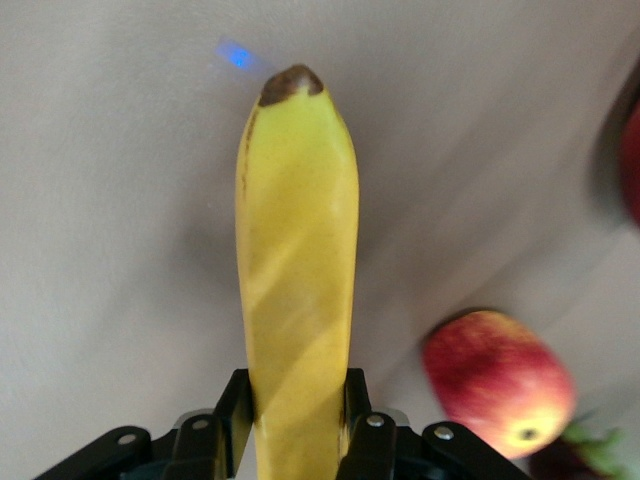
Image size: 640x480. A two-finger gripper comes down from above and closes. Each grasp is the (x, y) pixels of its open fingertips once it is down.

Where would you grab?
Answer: [[425, 415], [560, 328]]

